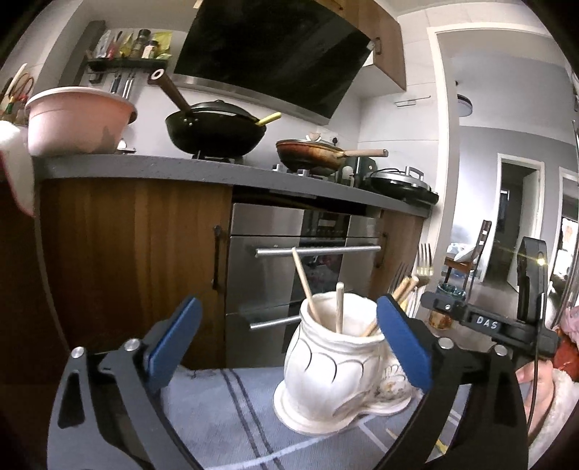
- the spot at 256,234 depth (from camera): 54.3 centimeters
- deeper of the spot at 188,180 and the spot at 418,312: the spot at 418,312
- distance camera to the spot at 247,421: 18.6 centimeters
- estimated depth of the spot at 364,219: 75.5 centimeters
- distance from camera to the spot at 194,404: 19.2 centimeters
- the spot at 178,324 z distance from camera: 8.3 centimeters
